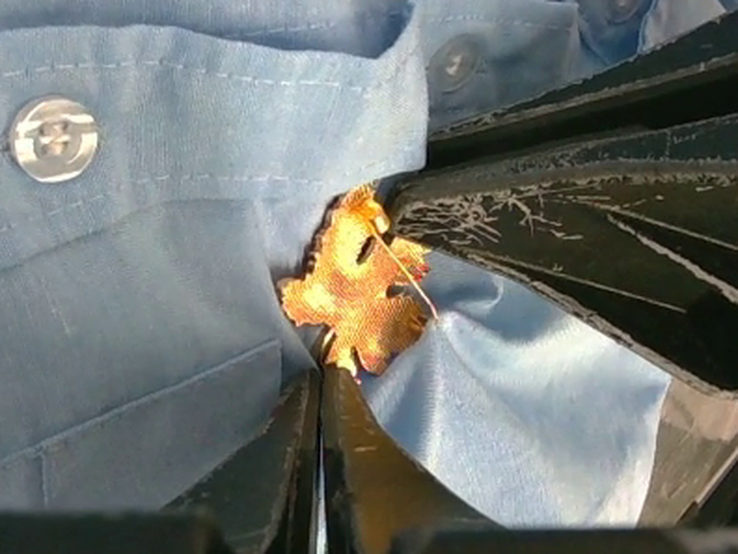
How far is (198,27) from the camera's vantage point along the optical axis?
0.103 metres

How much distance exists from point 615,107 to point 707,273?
3.5 centimetres

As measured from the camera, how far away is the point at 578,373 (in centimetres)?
20.9

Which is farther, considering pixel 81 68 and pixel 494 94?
pixel 494 94

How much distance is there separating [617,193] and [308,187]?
2.06 inches

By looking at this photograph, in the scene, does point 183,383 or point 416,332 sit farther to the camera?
point 416,332

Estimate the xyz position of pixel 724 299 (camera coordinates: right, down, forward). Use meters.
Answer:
(0.071, 0.005, 0.150)

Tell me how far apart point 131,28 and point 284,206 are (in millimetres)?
39

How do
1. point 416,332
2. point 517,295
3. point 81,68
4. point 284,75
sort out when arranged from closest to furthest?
1. point 81,68
2. point 284,75
3. point 416,332
4. point 517,295

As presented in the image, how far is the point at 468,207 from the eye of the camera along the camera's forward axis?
0.136m

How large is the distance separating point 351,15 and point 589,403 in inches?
5.57

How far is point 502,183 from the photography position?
0.132 meters

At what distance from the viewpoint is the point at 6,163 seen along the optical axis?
0.294ft

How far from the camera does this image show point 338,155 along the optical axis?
0.126 metres

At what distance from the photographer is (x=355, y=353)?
0.490 feet

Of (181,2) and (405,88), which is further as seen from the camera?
(405,88)

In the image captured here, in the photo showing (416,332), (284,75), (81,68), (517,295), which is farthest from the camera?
(517,295)

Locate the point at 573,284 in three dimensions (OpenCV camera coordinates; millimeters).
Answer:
(41, 2, 150)

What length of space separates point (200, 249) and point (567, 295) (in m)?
0.075

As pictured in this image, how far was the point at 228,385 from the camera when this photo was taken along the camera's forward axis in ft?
0.419

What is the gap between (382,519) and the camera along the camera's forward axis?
7.5 cm

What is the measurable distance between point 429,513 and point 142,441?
0.059m

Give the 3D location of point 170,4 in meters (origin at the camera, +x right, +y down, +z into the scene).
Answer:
(-0.027, -0.037, 0.099)
